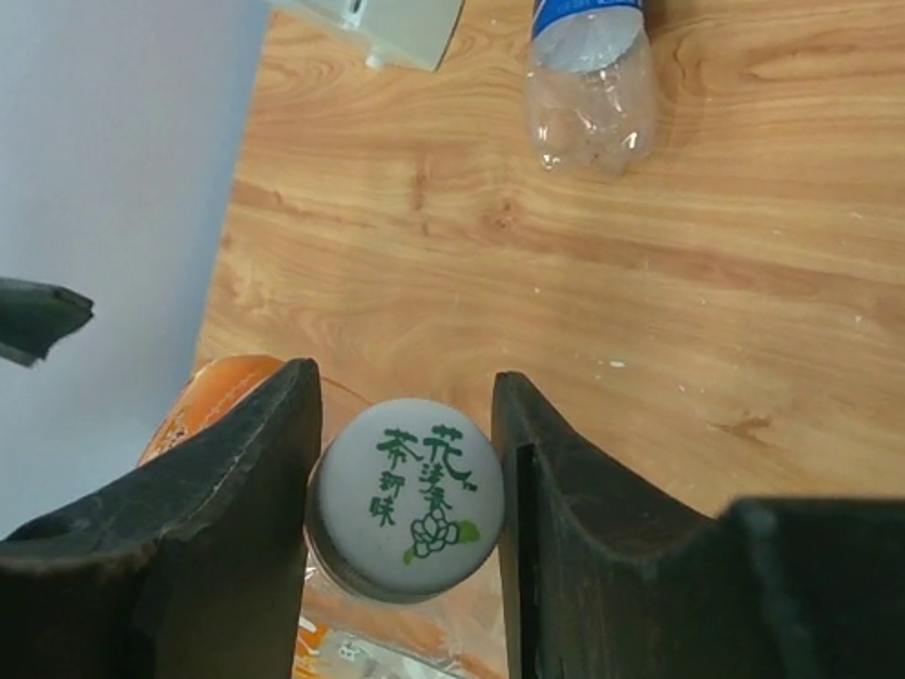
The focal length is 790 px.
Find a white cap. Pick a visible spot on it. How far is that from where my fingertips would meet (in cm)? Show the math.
Where the fingertips would meet: at (405, 380), depth ≈ 14.9 cm
White cap: at (404, 522), depth ≈ 11.2 cm
Forward = object depth - fingertip depth = 11.2 - 14.9 = -3.7 cm
Right of the fingertips ≈ 0.1 cm
Down from the fingertips ≈ 1.6 cm
Distance = √(forward² + right² + down²) = √((-3.7)² + 0.1² + 1.6²) = 4.0 cm
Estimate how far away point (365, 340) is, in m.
0.559
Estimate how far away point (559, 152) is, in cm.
37.5
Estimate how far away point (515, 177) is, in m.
0.462
